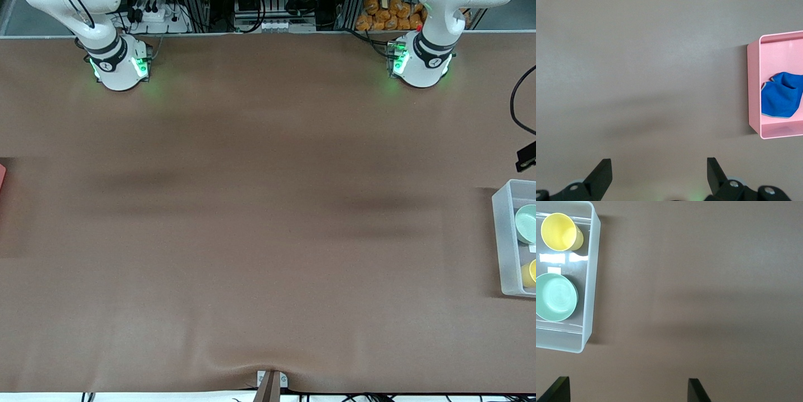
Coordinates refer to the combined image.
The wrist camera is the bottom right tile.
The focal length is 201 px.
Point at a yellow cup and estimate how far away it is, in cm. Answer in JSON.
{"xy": [560, 231], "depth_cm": 48.0}
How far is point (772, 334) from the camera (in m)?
0.532
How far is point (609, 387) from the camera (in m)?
0.580
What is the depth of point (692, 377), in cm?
56.5
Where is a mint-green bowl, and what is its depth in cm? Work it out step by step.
Position in the image: (553, 296)
Edge pixels: (553, 273), (553, 321)
Size in pixels = 321 - 273 = 48 px
Real size ≈ 12.3 cm
Distance = focal length × real size / size in pixels = 201 × 12.3 / 48 = 51.5 cm
